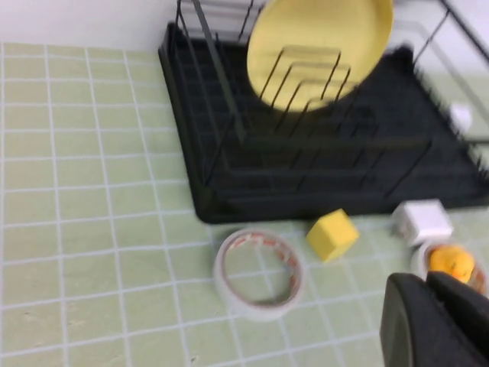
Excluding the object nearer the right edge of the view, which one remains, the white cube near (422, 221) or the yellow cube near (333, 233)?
the yellow cube

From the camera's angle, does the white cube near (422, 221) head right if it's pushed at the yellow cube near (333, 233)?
no

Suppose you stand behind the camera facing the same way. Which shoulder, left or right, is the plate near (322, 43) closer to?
right

